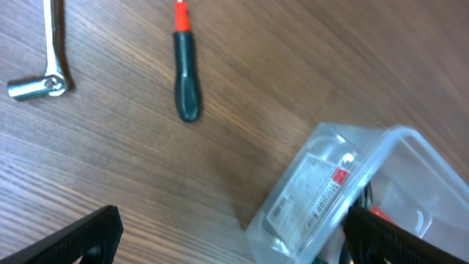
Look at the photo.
The side of the gripper that the container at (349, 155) is on is the right.
From the end effector fingertips to the screwdriver it is 13 centimetres.
The approach-axis offset between the TCP and the container is 10 centimetres.
